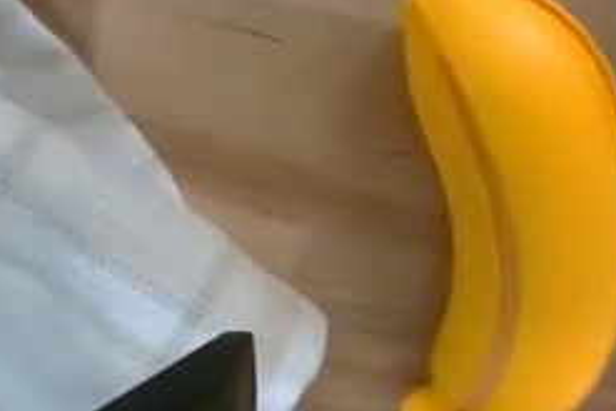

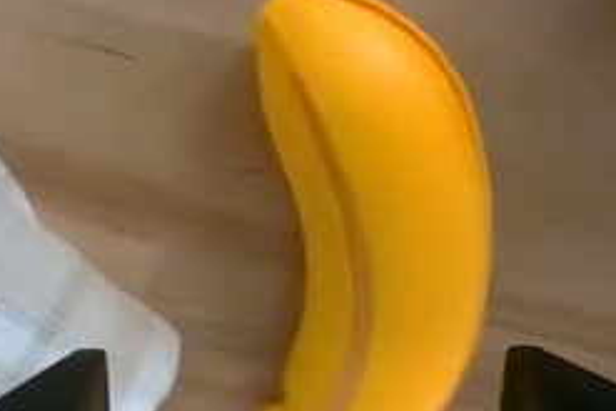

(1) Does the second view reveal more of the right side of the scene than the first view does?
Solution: yes
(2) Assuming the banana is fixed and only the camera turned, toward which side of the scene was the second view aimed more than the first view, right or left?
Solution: right
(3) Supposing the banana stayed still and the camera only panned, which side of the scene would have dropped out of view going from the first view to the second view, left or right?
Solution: left
